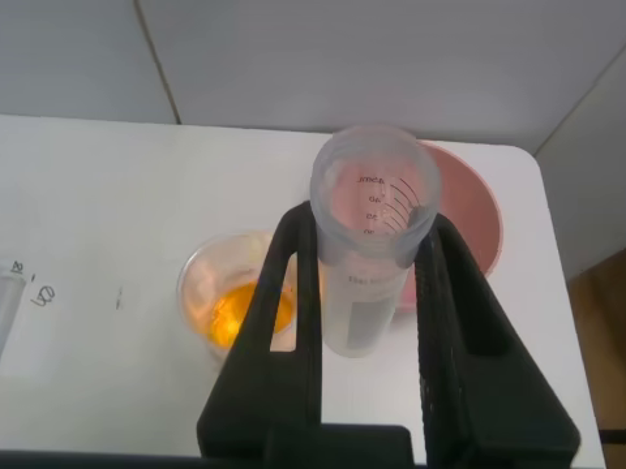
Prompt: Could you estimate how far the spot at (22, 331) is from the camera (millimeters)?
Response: Depth: 354 millimeters.

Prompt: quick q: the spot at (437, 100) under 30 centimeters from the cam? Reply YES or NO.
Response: NO

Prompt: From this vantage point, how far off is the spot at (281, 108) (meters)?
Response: Estimated at 0.427 meters.

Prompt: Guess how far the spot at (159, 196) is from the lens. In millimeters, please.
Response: I'd estimate 414 millimeters.

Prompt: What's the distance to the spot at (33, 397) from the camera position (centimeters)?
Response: 33.2 centimeters or so.

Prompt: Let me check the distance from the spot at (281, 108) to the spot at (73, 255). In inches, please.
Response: Close to 9.3 inches.

